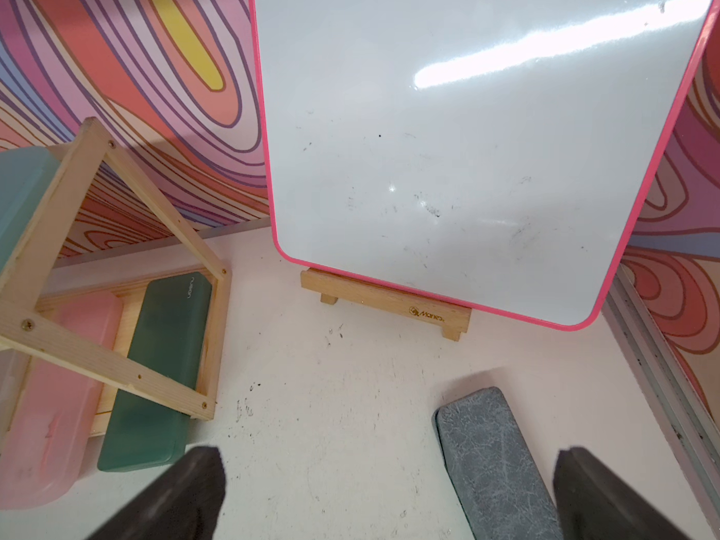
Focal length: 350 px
Operator: Where along the depth axis is the point at (251,453), counting from the camera (centimetres)? Just the number.
Robot: 37.1
Operator: Give me the range from the camera to the point at (133,39). I need it in centimetres. Just the number.
Robot: 38.1
Operator: Distance of the point at (574,25) from the lens (centimetres)? Just the number.
Robot: 22.2
